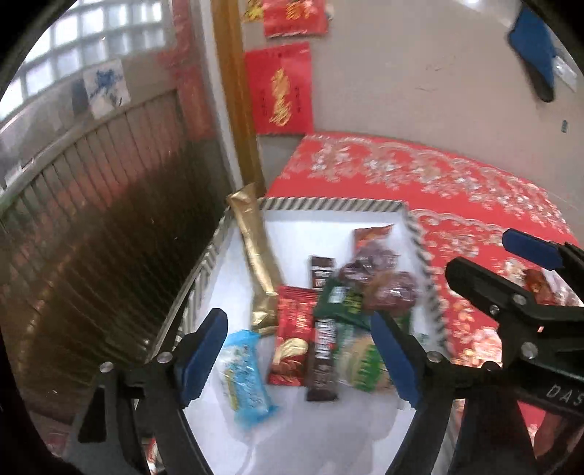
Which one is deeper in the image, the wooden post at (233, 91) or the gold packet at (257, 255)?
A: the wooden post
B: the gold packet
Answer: A
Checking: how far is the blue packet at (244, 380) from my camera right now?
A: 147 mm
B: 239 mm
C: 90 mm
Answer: A
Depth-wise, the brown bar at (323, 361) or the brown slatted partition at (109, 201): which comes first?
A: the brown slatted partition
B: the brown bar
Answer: B
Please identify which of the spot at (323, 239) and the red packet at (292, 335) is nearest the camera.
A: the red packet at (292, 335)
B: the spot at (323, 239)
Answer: A
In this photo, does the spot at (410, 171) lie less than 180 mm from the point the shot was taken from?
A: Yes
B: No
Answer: B
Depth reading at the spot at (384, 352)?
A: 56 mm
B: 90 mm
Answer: B
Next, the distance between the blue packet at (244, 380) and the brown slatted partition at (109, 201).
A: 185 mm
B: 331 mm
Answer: B
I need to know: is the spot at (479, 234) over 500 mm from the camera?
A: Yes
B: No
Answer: B
